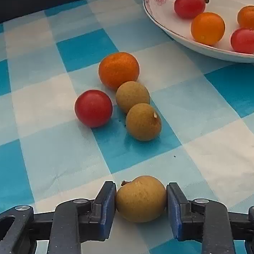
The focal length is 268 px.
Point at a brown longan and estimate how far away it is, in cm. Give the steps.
Position in the image: (141, 199)
Endpoints: (141, 175), (141, 223)
Size in the image = 223 − 175 = 48 px
Physical size ≈ 2.6 cm
Distance from the camera = focal length × physical size ÷ size in the image = 268 × 2.6 ÷ 48 = 14.5 cm
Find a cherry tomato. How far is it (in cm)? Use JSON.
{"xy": [93, 107], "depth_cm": 18.1}
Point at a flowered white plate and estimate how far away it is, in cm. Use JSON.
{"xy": [214, 55], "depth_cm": 21.1}
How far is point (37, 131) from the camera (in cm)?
19.2
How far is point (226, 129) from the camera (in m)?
0.20
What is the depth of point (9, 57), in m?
0.25
